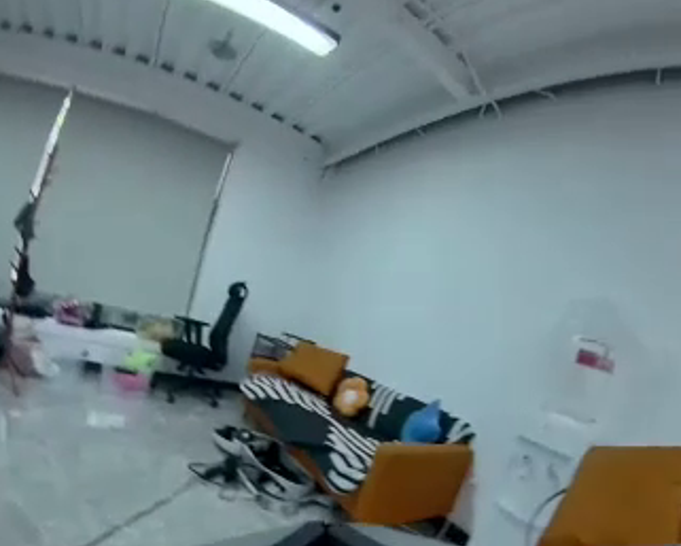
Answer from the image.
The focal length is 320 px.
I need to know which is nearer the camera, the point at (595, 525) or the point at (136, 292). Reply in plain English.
Between the point at (595, 525) and the point at (136, 292), the lens is nearest to the point at (595, 525).

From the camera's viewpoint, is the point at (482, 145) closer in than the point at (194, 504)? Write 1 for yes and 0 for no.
0

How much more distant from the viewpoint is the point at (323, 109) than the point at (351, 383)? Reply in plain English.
Relative to the point at (351, 383), the point at (323, 109) is further back by 1.01 meters.

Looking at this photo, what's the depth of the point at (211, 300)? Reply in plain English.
The point at (211, 300) appears at a camera distance of 3.18 meters.

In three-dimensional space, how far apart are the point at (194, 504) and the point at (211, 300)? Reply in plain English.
Going straight from the point at (194, 504) to the point at (211, 300) covers 2.31 meters.

